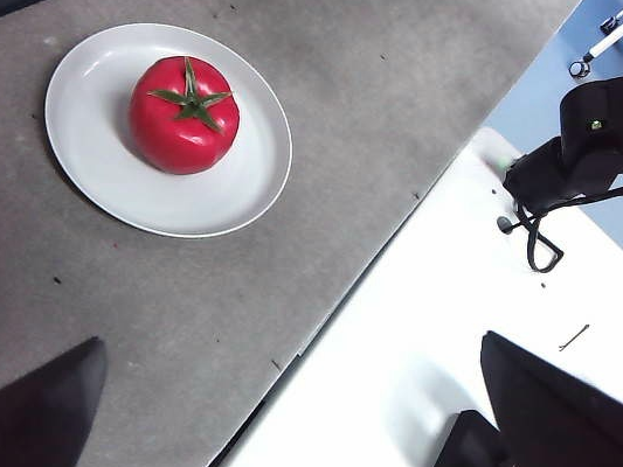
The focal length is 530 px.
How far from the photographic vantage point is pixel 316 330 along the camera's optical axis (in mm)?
411

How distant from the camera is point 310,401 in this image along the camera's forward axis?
0.391m

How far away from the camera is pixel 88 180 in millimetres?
367

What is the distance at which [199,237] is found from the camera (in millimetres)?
394

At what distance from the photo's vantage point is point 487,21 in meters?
0.681

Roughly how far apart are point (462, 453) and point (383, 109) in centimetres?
32.2

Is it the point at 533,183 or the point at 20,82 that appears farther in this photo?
the point at 533,183

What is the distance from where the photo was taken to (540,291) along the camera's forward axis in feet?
1.761

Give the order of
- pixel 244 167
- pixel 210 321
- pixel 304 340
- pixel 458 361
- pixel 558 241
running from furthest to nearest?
1. pixel 558 241
2. pixel 458 361
3. pixel 244 167
4. pixel 304 340
5. pixel 210 321

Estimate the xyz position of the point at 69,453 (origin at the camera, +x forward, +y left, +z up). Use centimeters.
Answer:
(10.6, 4.8, -4.4)

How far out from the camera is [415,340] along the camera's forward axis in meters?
0.453

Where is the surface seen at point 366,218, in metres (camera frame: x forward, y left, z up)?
(0.471, -0.049, 0.013)

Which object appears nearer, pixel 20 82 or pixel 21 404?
pixel 21 404

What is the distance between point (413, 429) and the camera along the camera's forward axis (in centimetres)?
41.9

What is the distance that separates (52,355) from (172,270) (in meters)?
0.093

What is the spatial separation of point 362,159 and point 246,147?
0.118m

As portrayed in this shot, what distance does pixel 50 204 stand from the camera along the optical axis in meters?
0.354

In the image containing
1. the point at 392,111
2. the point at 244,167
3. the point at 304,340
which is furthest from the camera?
the point at 392,111

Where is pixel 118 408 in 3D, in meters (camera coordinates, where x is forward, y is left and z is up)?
(0.328, 0.119, -0.108)

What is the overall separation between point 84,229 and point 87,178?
0.122 ft

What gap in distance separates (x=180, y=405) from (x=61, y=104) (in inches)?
8.88

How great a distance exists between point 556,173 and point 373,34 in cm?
23.8

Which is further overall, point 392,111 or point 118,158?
point 392,111
